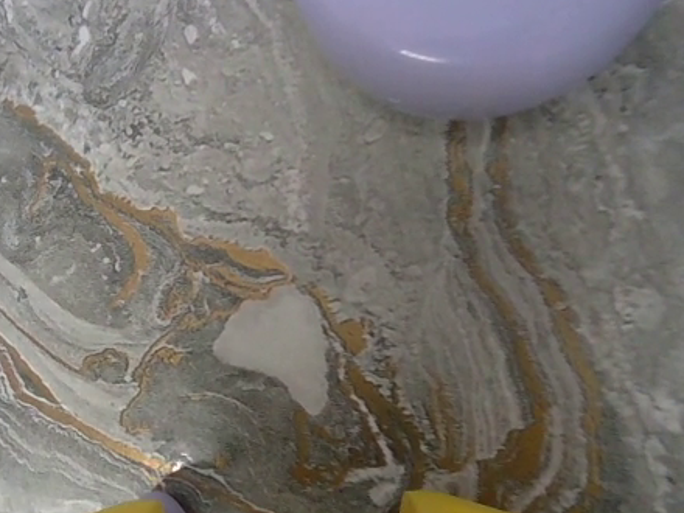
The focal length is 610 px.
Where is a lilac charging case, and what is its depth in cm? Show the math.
Position in the image: (451, 17)
Endpoints: (305, 19), (649, 19)
Size in pixels = 649 - 305 = 344 px
True size: about 4.2 cm
Distance = focal length * true size / size in pixels = 610 * 4.2 / 344 = 7.4 cm
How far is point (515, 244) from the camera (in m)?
0.089
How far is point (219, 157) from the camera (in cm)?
10.2
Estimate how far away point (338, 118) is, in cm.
9.5
